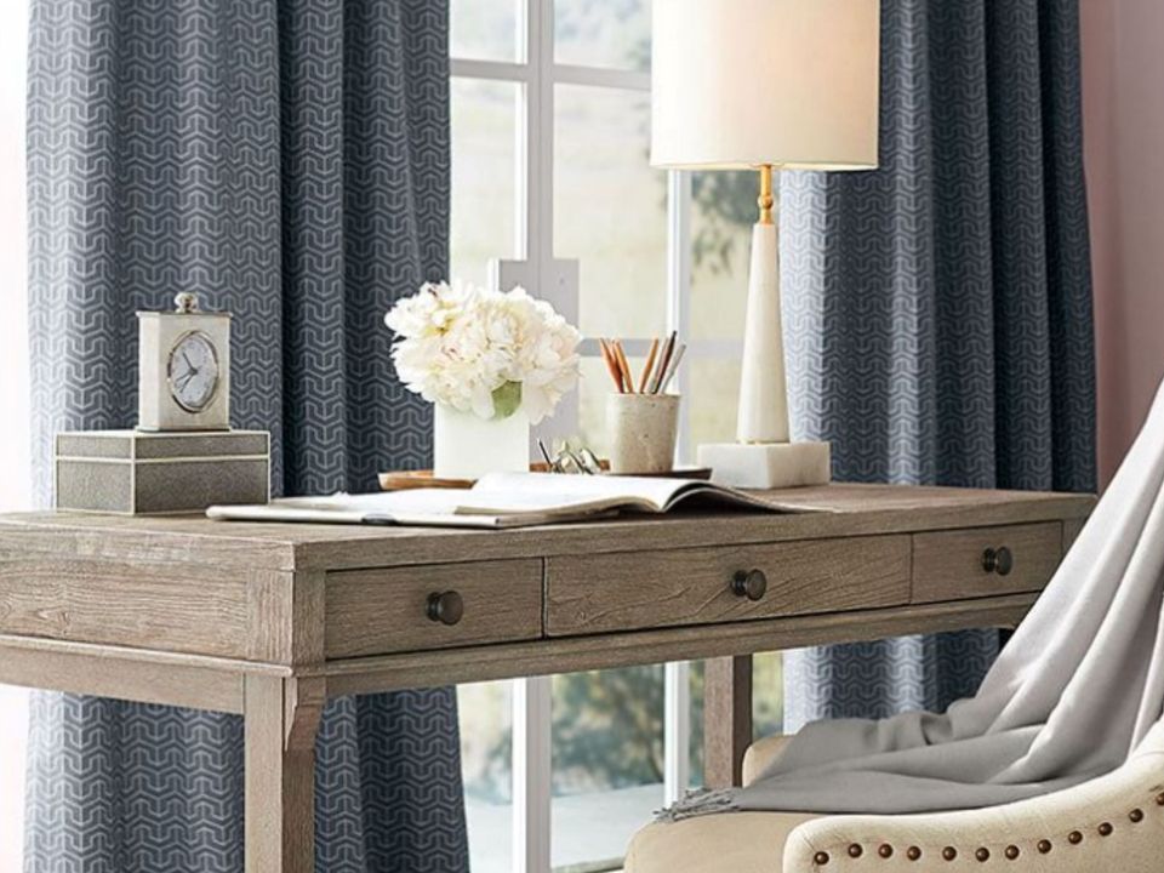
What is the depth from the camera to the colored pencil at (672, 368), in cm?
256.2
